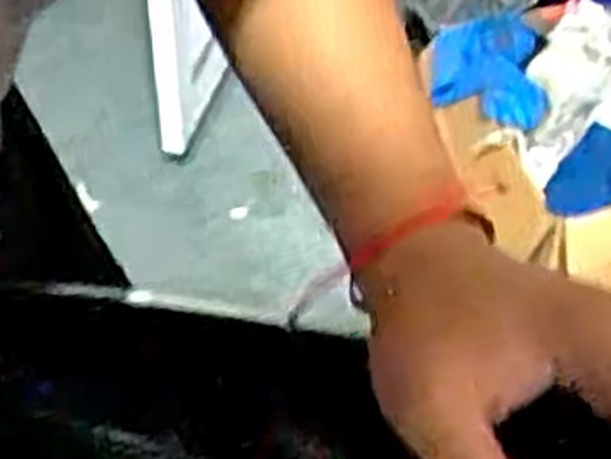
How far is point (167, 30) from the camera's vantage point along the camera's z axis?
1.585 m

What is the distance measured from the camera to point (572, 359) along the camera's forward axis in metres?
0.370

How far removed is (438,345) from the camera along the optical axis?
0.389m

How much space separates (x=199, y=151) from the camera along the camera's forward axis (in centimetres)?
168.9

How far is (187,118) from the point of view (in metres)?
1.669

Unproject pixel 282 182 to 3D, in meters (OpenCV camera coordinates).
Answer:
(-0.032, -0.067, 1.627)

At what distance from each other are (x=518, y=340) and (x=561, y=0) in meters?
1.114

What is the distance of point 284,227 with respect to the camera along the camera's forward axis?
5.306ft

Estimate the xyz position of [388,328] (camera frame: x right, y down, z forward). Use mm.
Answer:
(29, 35, 405)

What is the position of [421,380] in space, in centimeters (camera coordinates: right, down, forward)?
(3.9, 5.1, 38.7)

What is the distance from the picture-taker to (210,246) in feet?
5.473

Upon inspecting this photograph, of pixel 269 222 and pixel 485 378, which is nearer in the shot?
pixel 485 378

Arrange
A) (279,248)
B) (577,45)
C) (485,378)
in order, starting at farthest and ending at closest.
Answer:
(279,248), (577,45), (485,378)

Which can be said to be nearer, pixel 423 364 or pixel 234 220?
pixel 423 364

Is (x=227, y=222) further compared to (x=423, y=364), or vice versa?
(x=227, y=222)

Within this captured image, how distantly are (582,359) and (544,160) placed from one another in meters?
0.977

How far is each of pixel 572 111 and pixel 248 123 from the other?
0.540 m

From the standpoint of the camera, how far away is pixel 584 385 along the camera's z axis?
1.210 ft

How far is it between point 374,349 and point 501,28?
1053 mm

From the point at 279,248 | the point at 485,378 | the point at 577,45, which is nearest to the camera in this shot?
the point at 485,378

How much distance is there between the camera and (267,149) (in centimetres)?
164.8

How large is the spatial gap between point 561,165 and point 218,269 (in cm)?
54.0

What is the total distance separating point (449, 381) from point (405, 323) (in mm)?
29
